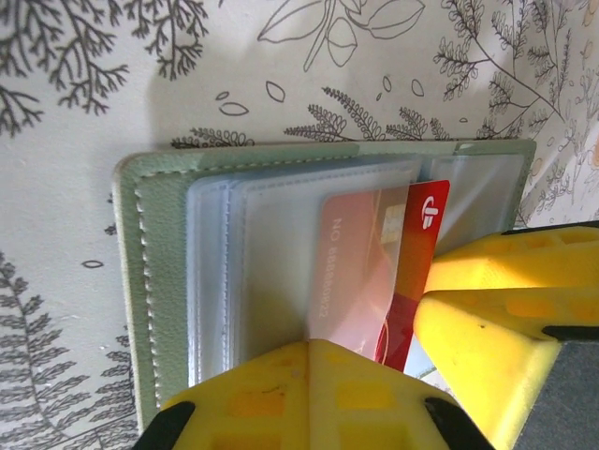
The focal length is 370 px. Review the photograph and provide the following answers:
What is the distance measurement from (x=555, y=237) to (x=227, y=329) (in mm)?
116

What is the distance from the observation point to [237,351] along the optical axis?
77 mm

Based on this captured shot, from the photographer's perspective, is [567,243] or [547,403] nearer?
[547,403]

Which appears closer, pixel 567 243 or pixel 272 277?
pixel 272 277

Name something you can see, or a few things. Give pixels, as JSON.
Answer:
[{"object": "clear plastic sleeve", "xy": [271, 253]}]

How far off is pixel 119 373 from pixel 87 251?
1.17 inches

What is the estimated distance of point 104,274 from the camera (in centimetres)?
6.8

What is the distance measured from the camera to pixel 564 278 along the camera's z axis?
4.46 inches

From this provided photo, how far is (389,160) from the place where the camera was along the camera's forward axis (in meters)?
0.093

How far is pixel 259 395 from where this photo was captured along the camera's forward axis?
68mm

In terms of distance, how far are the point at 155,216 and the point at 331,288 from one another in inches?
1.77

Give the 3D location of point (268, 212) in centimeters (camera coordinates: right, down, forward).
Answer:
(-0.7, -0.3, 7.0)

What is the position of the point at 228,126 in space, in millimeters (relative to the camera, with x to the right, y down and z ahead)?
(-15, -20, 73)

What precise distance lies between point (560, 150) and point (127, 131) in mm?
205

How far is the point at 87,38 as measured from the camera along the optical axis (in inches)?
2.16

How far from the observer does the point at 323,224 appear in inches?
3.19

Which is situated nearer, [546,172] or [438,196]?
[438,196]

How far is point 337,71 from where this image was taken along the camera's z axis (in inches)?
3.33
